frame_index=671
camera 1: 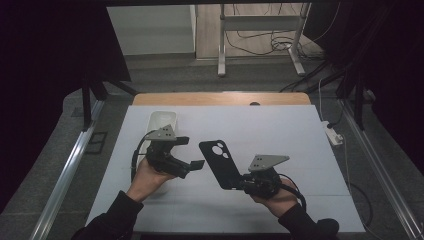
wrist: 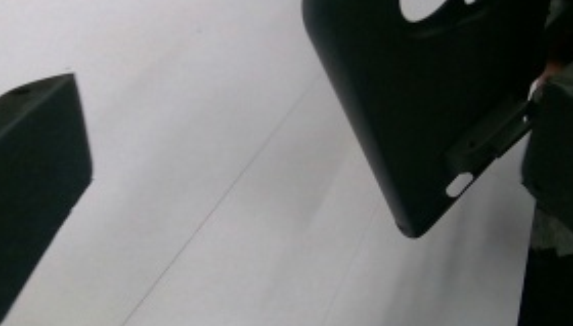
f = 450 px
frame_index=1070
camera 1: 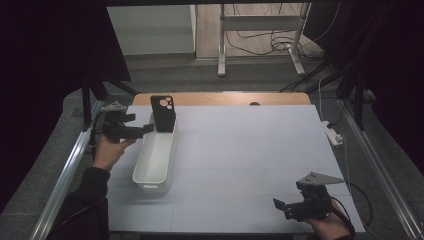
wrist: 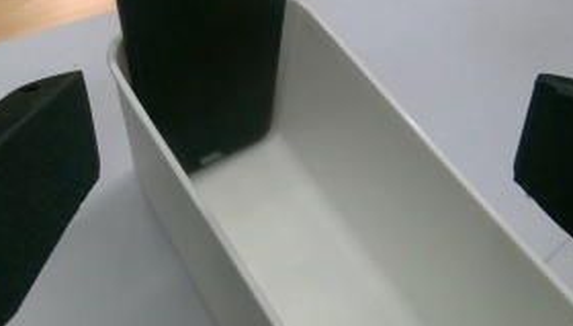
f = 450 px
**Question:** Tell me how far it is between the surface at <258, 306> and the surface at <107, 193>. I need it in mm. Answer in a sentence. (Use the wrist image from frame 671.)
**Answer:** The segment joining the surface at <258, 306> and the surface at <107, 193> has a length of 116 millimetres.

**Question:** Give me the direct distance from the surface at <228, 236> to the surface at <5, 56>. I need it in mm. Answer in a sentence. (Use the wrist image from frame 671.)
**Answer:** The distance separating the surface at <228, 236> and the surface at <5, 56> is roughly 218 millimetres.

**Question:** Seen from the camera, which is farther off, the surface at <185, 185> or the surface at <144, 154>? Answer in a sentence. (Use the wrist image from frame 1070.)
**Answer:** Between the surface at <185, 185> and the surface at <144, 154>, the one lying at greater depth is the surface at <144, 154>.

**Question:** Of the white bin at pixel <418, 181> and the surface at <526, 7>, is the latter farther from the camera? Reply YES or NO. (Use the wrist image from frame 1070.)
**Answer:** YES

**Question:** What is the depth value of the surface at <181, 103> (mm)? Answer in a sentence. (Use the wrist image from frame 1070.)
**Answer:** By my estimate, the surface at <181, 103> is 211 millimetres from the camera.

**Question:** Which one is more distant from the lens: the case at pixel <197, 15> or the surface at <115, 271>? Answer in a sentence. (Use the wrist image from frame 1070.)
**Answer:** Checking the case at pixel <197, 15> against the surface at <115, 271>, the farther from the camera turns out to be the surface at <115, 271>.

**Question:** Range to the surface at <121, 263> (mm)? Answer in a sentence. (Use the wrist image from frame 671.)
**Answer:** In camera coordinates, the surface at <121, 263> has a depth of 256 millimetres.

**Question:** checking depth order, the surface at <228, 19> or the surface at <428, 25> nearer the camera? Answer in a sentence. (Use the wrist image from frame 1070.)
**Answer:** Between the surface at <228, 19> and the surface at <428, 25>, the lens is nearest to the surface at <228, 19>.

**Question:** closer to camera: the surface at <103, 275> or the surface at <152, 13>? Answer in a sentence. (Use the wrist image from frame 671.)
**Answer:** In the depth comparison of the surface at <103, 275> and the surface at <152, 13>, the closer one is the surface at <103, 275>.

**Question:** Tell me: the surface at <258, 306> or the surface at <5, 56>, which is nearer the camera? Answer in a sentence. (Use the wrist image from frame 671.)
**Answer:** Of the surface at <258, 306> and the surface at <5, 56>, nearest the camera position is the surface at <258, 306>.

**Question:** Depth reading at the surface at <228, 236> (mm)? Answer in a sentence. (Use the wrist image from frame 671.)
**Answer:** The surface at <228, 236> lies at roughly 281 millimetres from the camera.

